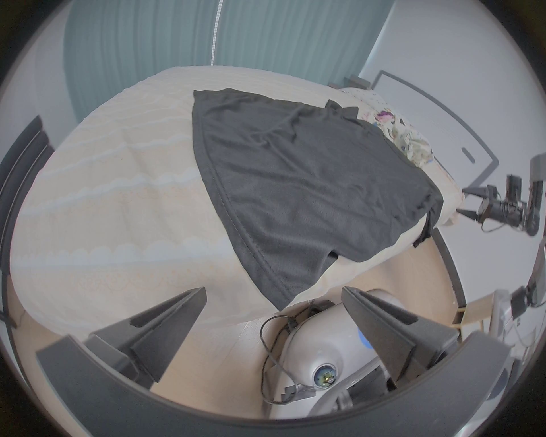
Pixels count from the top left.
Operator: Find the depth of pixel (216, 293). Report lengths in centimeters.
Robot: 9.9 centimeters.
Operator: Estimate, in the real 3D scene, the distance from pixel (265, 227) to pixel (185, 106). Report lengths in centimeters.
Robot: 29.9 centimeters.
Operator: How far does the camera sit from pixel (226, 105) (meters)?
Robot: 0.225 meters.
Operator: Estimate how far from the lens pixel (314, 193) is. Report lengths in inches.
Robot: 6.3 inches.
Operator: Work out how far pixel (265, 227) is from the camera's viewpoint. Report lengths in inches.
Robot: 4.6 inches.
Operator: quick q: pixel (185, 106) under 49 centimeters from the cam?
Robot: Yep.
